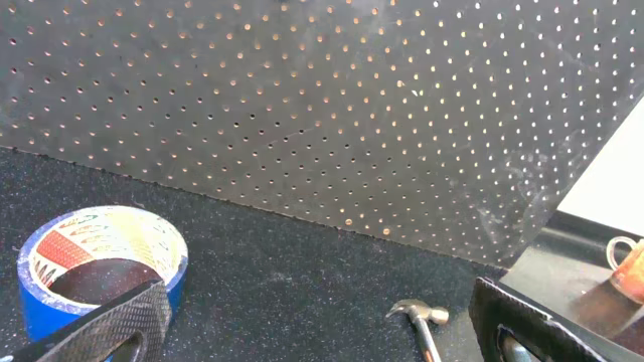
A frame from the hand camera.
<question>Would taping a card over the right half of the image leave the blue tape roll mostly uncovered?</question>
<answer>Yes.</answer>
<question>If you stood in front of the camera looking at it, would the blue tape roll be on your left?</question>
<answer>No.</answer>
